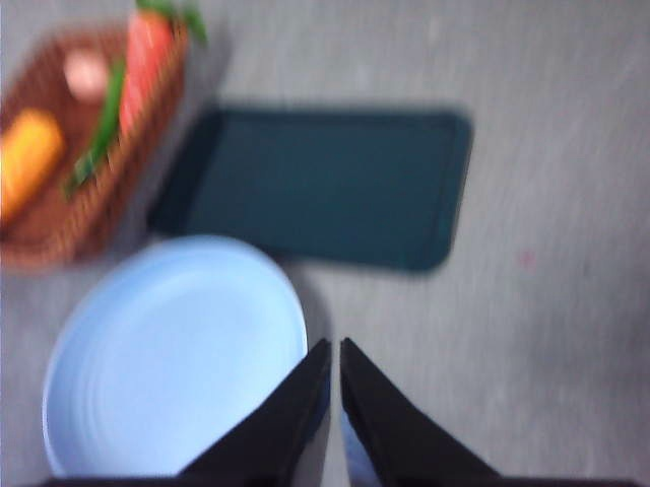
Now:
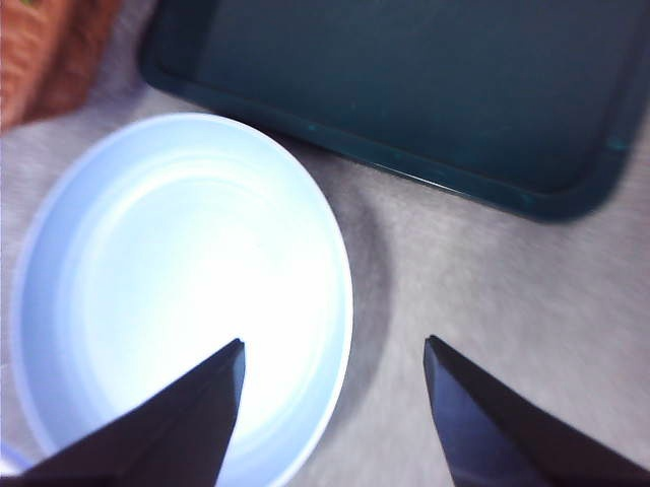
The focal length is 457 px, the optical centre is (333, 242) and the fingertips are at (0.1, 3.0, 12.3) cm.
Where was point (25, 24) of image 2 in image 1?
[81, 201]
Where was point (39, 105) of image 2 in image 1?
[79, 251]
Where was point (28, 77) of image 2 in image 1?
[80, 231]
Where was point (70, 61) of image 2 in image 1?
[101, 223]
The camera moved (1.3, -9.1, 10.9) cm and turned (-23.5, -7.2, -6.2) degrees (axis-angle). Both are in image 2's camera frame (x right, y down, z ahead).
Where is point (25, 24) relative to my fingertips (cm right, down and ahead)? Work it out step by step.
Same point in image 1: (81, 201)
Lens distortion: small
Without the rotation = (81, 201) rotated by (23.5, 7.2, 6.2) degrees = (139, -26)
Shift in x = 139 - 25 = 114 px
Pixels from centre = 139 - 333 = -194 px
Depth = (focal length · move right - pixels from centre · move ahead) / shift = (457 · 1.3 - (-194) · 10.9) / 114 = (594.1 - (-2114.6)) / 114 = 2708.7 / 114 = 23.8 cm
Right of the camera = (x - centre x) · depth / focal length = (25 - 333) · 23.8 / 457 = -16.0 cm
Down from the camera = (y - centre y) · depth / focal length = (24 - 242) · 23.8 / 457 = -11.4 cm
From the fingertips = (right, down, depth) - fingertips = (-16.0, -11.4, 23.8) - (0.1, 3.0, 12.3) = (-16.1, -14.4, 11.5) cm
Would the fingertips close on that exact spot? no
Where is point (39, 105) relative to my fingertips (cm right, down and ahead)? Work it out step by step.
Same point in image 1: (79, 251)
Lens distortion: small
Without the rotation = (79, 251) rotated by (23.5, 7.2, 6.2) degrees = (142, 33)
Shift in x = 142 - 39 = 103 px
Pixels from centre = 142 - 333 = -191 px
Depth = (focal length · move right - pixels from centre · move ahead) / shift = (457 · 1.3 - (-191) · 10.9) / 103 = (594.1 - (-2081.9)) / 103 = 2676 / 103 = 26.0 cm
Right of the camera = (x - centre x) · depth / focal length = (39 - 333) · 26.0 / 457 = -16.7 cm
Down from the camera = (y - centre y) · depth / focal length = (105 - 242) · 26.0 / 457 = -7.8 cm
From the fingertips = (right, down, depth) - fingertips = (-16.7, -7.8, 26.0) - (0.1, 3.0, 12.3) = (-16.8, -10.8, 13.7) cm
Would the fingertips close on that exact spot? no
